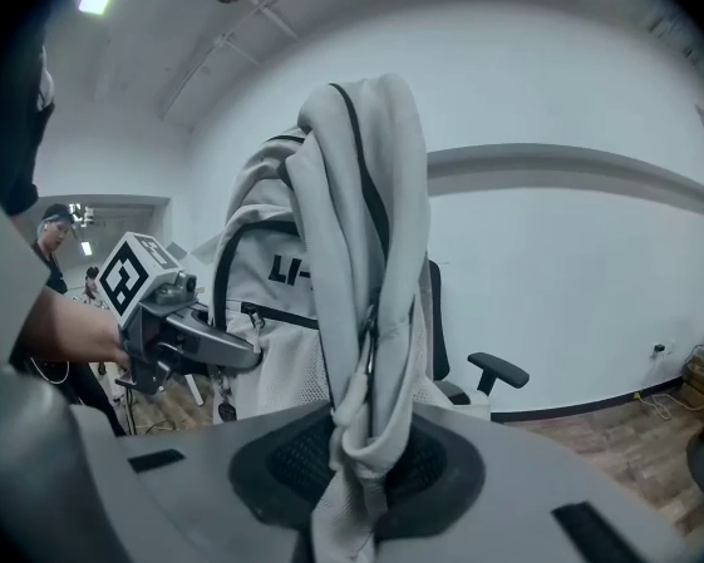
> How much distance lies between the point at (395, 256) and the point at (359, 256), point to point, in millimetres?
approximately 19 millimetres
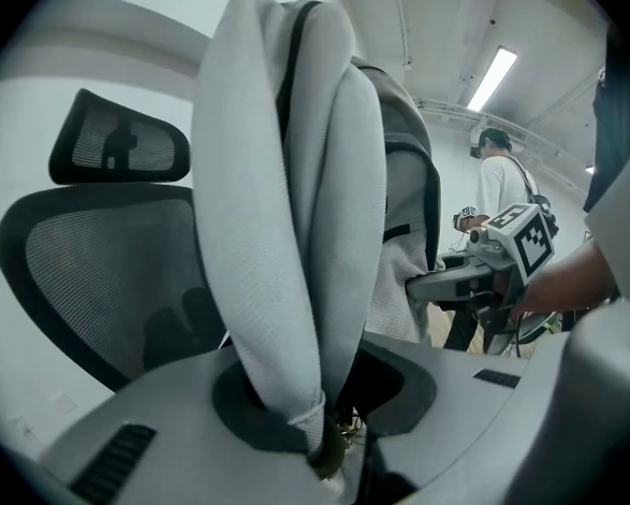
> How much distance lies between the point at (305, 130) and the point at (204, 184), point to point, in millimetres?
approximately 52 millimetres
